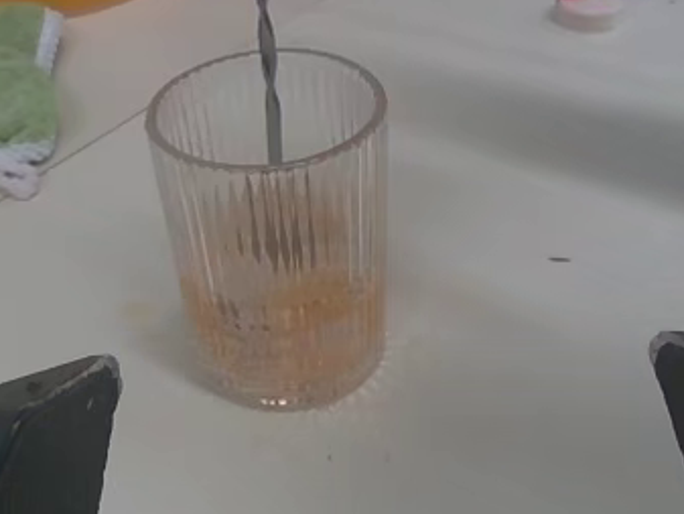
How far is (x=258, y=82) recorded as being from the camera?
0.252 metres

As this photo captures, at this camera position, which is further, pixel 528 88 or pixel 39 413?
pixel 528 88

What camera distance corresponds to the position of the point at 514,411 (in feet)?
0.837

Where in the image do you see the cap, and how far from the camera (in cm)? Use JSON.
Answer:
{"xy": [589, 5], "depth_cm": 45.7}

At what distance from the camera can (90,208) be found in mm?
352

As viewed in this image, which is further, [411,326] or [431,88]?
[431,88]

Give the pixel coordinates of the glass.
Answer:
[268,248]

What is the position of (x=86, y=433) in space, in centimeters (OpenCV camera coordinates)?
(-2.9, 2.0, 9.0)

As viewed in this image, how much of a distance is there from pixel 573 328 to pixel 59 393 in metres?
0.228

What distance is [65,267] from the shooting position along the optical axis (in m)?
0.321

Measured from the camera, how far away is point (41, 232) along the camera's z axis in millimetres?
339

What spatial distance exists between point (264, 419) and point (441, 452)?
57 mm

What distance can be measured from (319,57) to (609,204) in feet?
0.502

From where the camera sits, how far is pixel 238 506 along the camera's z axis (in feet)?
0.762

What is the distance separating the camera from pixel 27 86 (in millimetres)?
386

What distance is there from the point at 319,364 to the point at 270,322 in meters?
0.028

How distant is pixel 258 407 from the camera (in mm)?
258

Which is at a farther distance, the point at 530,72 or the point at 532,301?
the point at 530,72

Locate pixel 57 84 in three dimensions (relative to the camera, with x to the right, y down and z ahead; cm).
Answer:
(-15.5, -9.4, 43.6)
